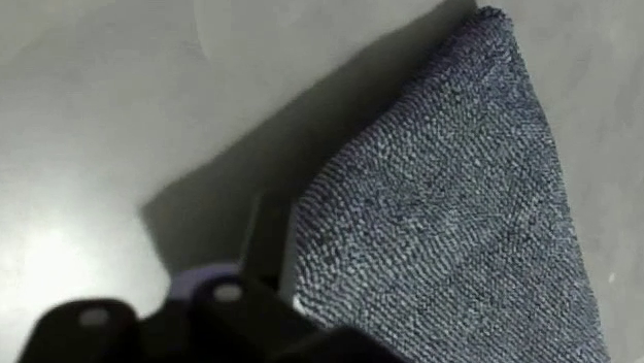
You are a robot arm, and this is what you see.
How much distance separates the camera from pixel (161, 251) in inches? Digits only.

11.6

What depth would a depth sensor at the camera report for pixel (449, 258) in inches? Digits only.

14.4

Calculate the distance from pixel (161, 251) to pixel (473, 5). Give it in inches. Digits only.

8.1

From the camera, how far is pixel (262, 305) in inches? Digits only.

4.5

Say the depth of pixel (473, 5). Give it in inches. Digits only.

15.3

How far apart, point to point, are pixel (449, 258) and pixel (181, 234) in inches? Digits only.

5.3

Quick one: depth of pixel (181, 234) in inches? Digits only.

11.8

